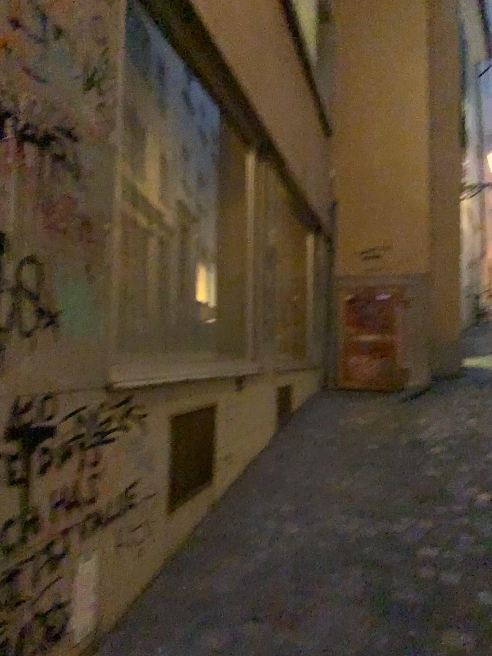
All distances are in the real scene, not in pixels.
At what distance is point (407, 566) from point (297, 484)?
1036mm

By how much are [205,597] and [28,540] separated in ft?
2.82

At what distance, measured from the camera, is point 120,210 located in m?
2.37

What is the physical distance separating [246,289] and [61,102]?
2.43 m

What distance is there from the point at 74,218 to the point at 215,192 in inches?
78.1

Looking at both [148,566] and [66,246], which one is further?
[148,566]

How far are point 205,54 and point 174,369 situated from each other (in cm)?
170

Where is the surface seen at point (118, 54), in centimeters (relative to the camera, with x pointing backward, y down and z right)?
(-181, -89, -42)

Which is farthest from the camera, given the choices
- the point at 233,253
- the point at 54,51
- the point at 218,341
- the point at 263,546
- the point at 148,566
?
the point at 233,253

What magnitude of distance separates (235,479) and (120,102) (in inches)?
90.9

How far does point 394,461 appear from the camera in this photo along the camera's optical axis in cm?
353

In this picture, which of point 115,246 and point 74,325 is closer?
point 74,325

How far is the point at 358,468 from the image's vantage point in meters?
3.42

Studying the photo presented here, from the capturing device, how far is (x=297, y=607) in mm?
1974

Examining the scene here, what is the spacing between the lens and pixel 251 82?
3287 millimetres

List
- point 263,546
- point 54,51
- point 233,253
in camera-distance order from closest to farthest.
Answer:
point 54,51 → point 263,546 → point 233,253

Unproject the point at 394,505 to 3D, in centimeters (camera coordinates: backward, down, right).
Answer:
(-286, 96, 78)

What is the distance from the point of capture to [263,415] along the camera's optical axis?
3.79 meters

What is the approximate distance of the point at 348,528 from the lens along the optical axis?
2604mm

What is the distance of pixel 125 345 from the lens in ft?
7.22

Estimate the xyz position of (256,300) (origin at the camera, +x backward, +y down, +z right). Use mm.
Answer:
(-4039, -155, 83)

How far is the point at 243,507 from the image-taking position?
2928mm

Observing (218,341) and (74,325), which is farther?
(218,341)
